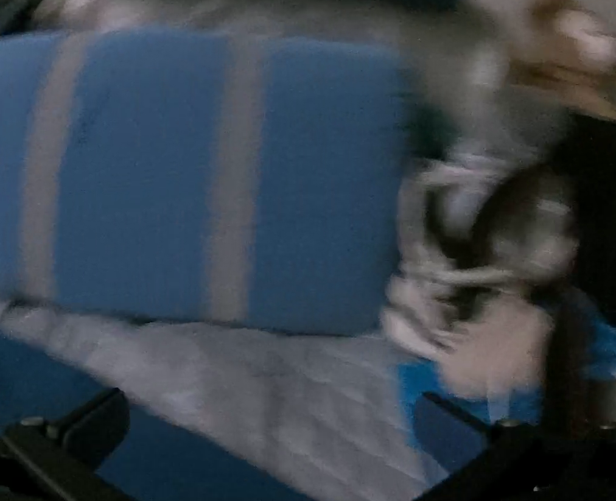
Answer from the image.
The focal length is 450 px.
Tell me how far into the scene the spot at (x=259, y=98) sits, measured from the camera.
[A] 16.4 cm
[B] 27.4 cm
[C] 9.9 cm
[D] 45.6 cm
D
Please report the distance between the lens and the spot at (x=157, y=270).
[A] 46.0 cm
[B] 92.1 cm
A
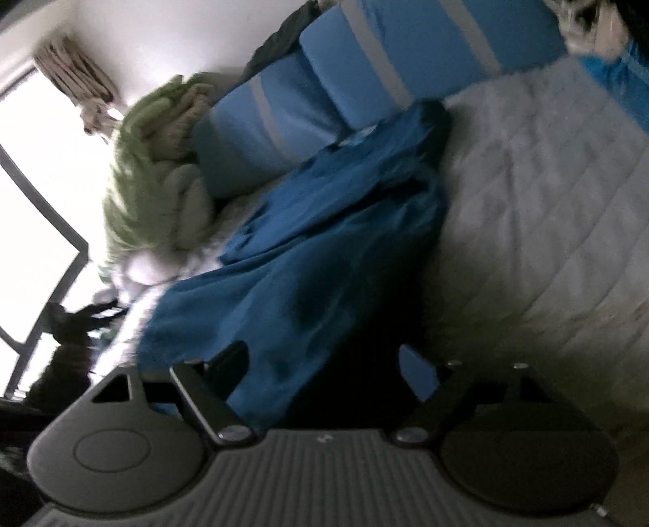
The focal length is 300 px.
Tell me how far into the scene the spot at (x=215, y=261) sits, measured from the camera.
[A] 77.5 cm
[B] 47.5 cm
A
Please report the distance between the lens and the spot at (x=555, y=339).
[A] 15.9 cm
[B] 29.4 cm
A
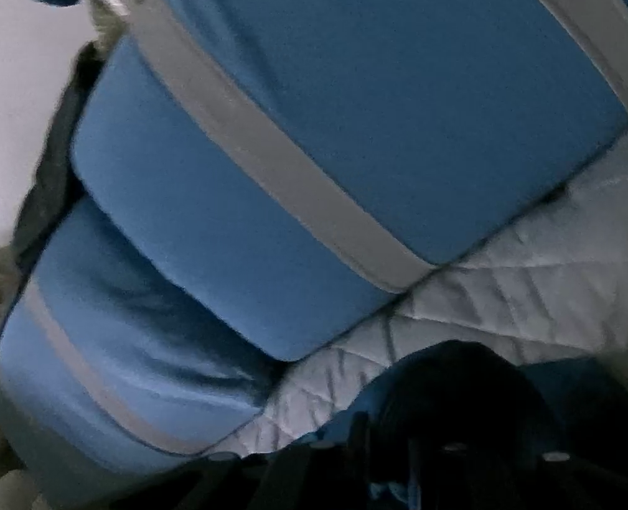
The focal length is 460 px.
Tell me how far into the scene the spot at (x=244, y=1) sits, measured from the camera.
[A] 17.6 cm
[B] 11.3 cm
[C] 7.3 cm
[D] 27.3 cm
D
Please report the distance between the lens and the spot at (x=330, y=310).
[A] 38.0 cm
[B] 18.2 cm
A
